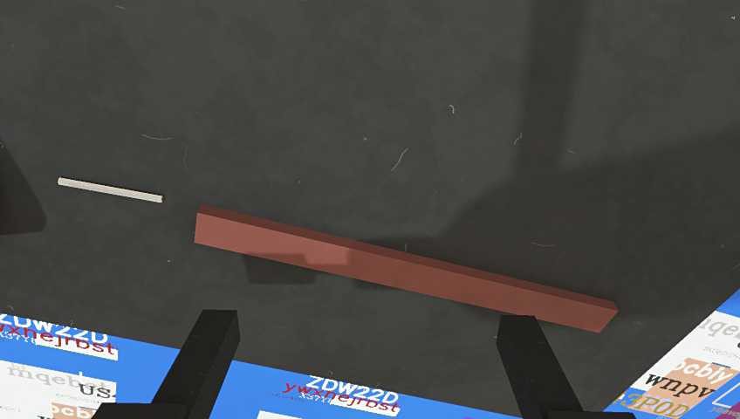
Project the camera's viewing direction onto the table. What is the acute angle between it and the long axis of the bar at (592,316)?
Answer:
74°
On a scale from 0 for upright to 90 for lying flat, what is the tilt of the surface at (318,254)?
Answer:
90°
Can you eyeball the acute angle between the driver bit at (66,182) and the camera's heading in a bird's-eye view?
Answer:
78°
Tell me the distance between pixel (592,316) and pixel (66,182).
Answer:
23 centimetres
